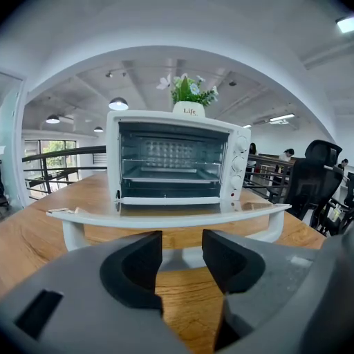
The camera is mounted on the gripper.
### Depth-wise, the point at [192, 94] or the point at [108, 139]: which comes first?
The point at [108, 139]

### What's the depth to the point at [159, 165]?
52cm

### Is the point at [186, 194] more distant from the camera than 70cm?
No

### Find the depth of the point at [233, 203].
34cm

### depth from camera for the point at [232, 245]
6cm

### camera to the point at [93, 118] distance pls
443cm

